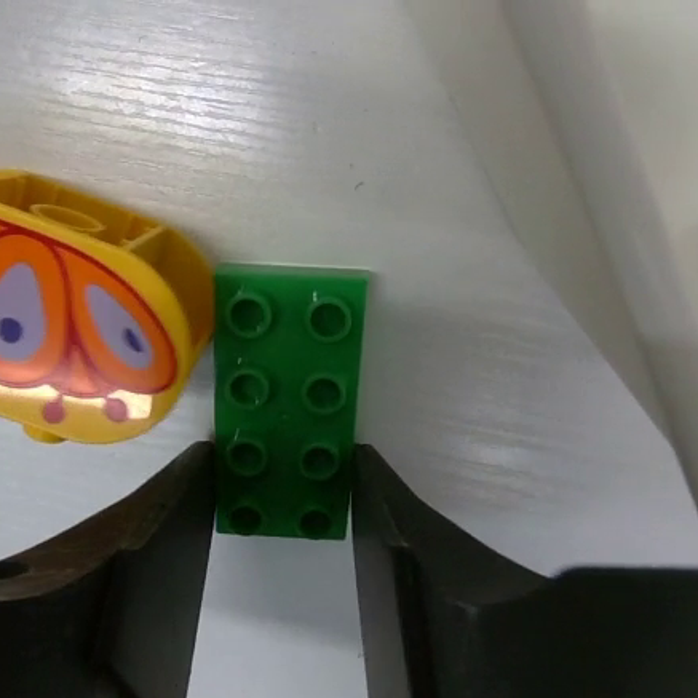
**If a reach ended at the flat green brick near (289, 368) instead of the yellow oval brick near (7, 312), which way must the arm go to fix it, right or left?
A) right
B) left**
B

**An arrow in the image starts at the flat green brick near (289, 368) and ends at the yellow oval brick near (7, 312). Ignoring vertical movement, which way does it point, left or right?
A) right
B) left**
B

